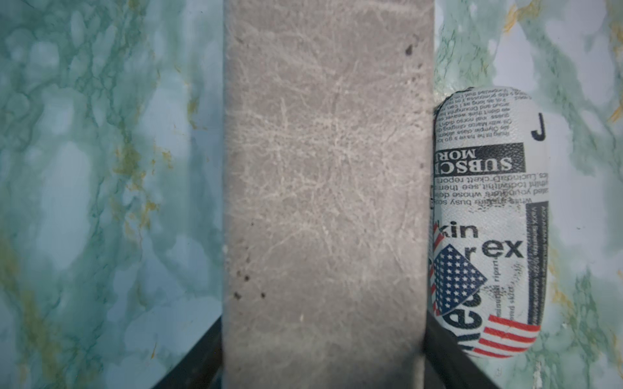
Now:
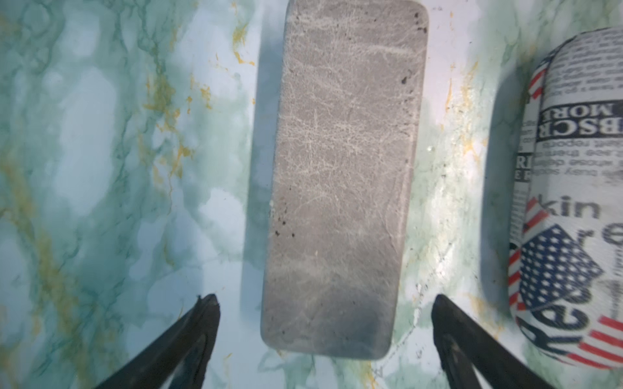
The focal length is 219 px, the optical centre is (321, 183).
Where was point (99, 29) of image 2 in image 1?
[73, 110]
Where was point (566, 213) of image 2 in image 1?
[454, 235]
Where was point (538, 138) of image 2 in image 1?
[435, 174]
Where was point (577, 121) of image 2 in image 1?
[454, 162]
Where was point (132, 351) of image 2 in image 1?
[112, 387]
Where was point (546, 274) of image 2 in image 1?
[448, 285]
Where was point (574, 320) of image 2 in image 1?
[472, 320]
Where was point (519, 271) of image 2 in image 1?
[434, 283]
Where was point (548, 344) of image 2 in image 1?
[458, 342]
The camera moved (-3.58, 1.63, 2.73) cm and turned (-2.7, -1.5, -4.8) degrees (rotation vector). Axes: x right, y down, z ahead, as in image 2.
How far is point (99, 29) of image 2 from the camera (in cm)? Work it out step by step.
Match in image 1: (73, 110)
Lens distortion: small, but non-square pixels can throw off triangulation
Estimated depth ≈ 13.4 cm
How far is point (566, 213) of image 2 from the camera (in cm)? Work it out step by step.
Match in image 1: (454, 235)
Lens distortion: small
Corrected for the turn = (454, 235) rotated by (2.7, 1.5, 4.8) degrees = (456, 236)
Disparity in x = 456 - 566 = -110 px
Pixels from centre = 456 - 321 = 135 px
Depth = (focal length · move right - pixels from centre · move ahead) / disparity = (219 · (-3.58) - 135 · 2.73) / (-110) = (-784.02 - 368.55) / (-110) = -1152.57 / (-110) = 10.5 cm
